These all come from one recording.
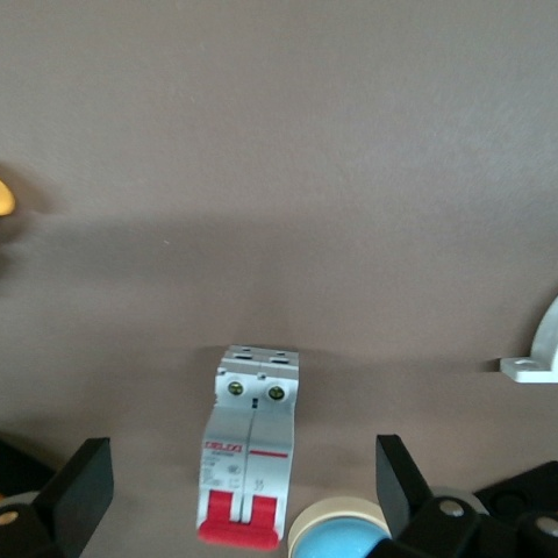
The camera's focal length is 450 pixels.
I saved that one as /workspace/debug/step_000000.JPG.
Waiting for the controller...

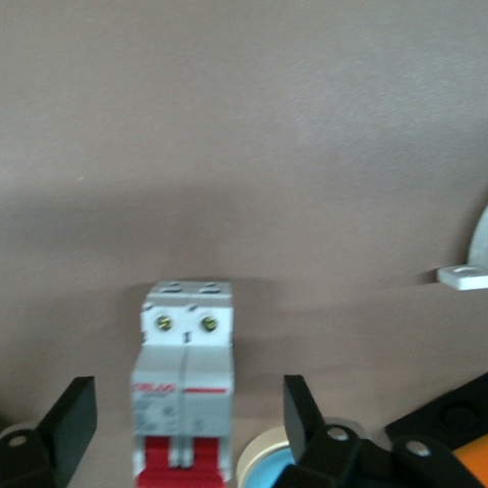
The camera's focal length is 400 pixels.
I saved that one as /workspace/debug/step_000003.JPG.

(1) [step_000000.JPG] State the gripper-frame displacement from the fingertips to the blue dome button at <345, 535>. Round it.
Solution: 5 centimetres to the right, 7 centimetres down, 5 centimetres forward
